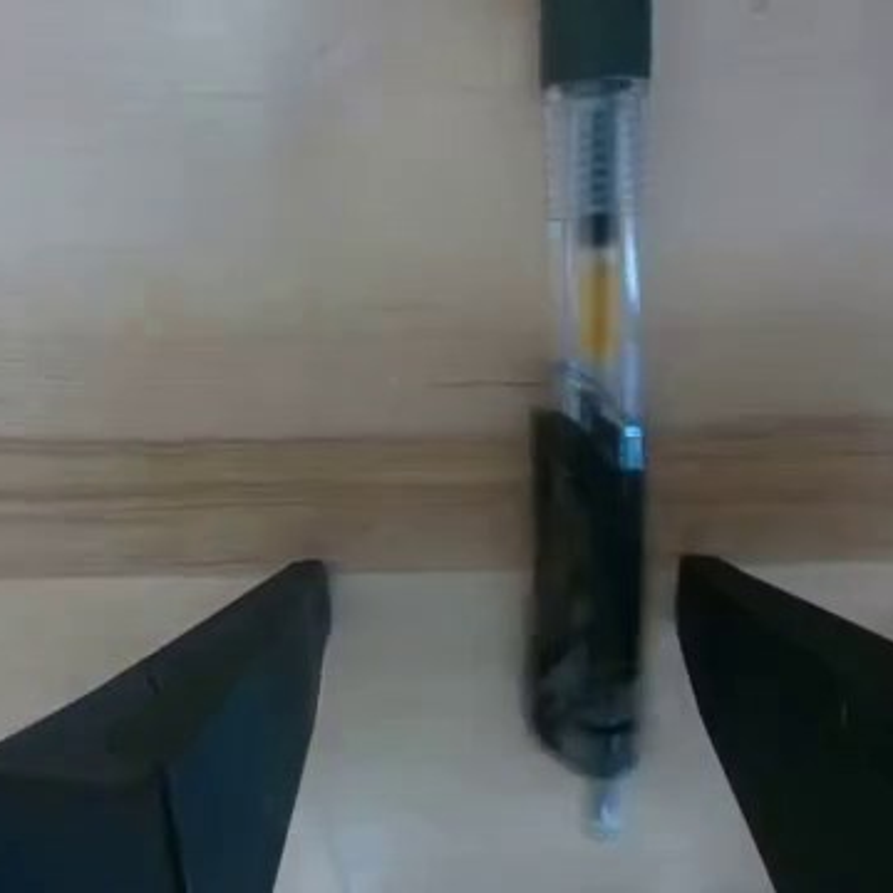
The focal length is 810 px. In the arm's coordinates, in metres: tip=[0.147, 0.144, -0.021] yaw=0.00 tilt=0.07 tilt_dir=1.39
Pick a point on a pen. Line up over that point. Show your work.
Pen: pixel (586, 497)
Spot straight below the gripper: (502, 588)
Offset right in the picture: about 0.009 m
Offset up in the picture: about 0.016 m
Picture right, in the arm's axes = (cos(yaw), sin(yaw)) = (cos(0.00), sin(0.00)) = (1.000, 0.000)
Picture up, in the arm's axes = (-sin(yaw), cos(yaw)) = (0.000, 1.000)
Move = offset right * picture right + offset up * picture up = 0.009 * (1.000, 0.000) + 0.016 * (0.000, 1.000) = (0.009, 0.016) m
New position = tip + move = (0.147, 0.144) + (0.009, 0.016) = (0.156, 0.160) m
Length of the move = sqrt(0.009^2 + 0.016^2) = 0.018 m
Lined up before the move (within 0.02 m)? 0.018 < 0.02, so yes
